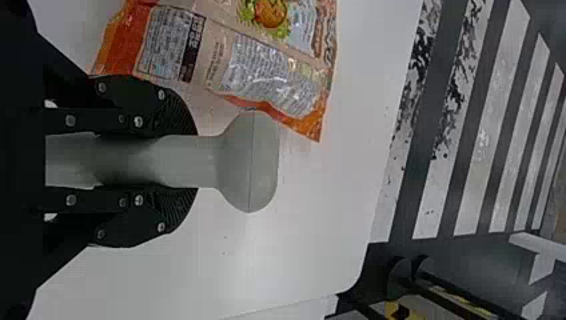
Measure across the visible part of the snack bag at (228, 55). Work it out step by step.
Actual size ≈ 21.4 cm
Endpoints: (111, 20), (330, 87)
Size in pixels = √((330 - 111)² + (87 - 20)²) = 229 px
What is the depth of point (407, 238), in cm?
214.4
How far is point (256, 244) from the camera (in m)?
0.368
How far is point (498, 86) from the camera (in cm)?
268.9
